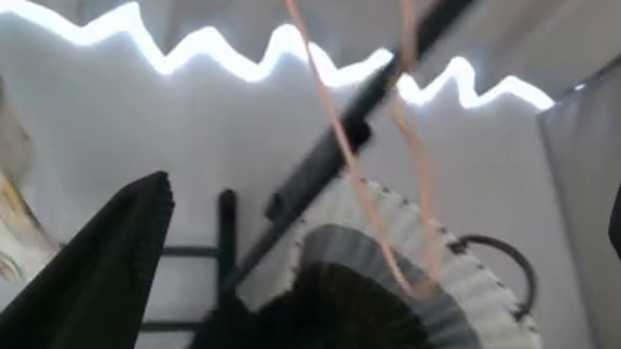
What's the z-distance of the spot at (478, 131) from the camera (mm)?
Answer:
1448 millimeters.
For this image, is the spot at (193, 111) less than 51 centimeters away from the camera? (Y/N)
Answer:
N.
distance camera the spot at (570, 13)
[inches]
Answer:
46.7 inches.
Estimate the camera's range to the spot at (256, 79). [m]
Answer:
1.287 meters.
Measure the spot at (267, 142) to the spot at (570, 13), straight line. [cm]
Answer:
67.5 centimeters.
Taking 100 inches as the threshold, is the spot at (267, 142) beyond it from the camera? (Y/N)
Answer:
N.
